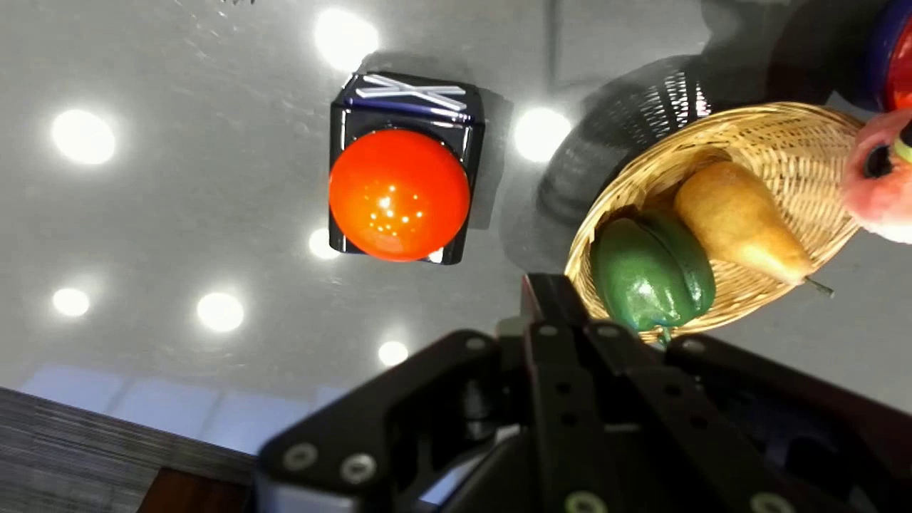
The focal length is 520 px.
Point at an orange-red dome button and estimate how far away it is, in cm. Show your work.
Position in the image: (397, 177)
Endpoints: (349, 145), (447, 243)
Size in the image = sqrt((447 - 349)^2 + (243 - 145)^2) = 139 px
True size: about 8.5 cm
Distance = focal length * true size / size in the image = 520 * 8.5 / 139 = 31.8 cm
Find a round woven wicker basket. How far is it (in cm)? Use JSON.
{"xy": [784, 137], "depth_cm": 37.9}
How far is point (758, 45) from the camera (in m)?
0.364
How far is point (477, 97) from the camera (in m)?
0.367
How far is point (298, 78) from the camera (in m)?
0.377
